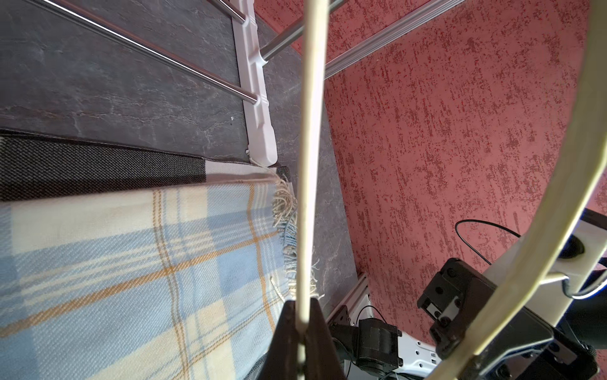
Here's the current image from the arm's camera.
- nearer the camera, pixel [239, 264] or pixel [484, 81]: pixel [239, 264]
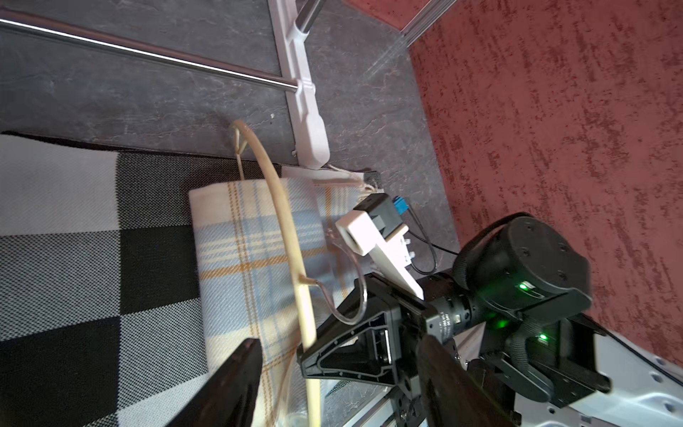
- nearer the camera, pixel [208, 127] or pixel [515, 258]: pixel [515, 258]
